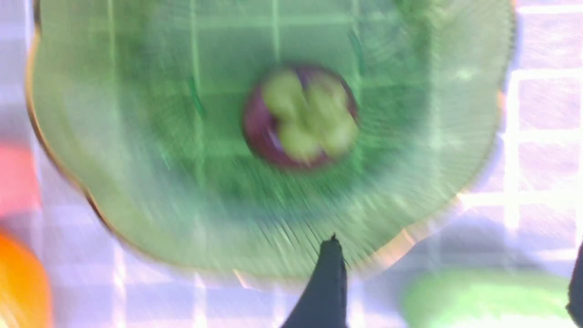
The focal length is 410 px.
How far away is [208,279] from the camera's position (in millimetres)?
257

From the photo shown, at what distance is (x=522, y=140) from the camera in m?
0.258

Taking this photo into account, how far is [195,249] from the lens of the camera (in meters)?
0.255

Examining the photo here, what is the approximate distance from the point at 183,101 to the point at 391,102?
0.126 metres

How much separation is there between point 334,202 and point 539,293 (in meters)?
0.143

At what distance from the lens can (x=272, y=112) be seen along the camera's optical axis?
0.740 feet

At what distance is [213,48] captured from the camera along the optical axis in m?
0.249

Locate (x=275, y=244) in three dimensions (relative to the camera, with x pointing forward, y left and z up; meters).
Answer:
(0.256, 0.015, -0.045)

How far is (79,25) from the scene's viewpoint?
0.738ft

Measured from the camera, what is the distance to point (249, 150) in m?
0.252

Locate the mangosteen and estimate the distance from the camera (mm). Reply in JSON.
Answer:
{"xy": [298, 115], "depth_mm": 224}

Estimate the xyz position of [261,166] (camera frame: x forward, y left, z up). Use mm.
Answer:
(253, 24, 3)

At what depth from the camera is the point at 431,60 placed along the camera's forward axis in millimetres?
247

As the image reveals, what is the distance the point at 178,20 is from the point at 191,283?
160mm

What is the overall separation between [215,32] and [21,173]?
13.9 cm
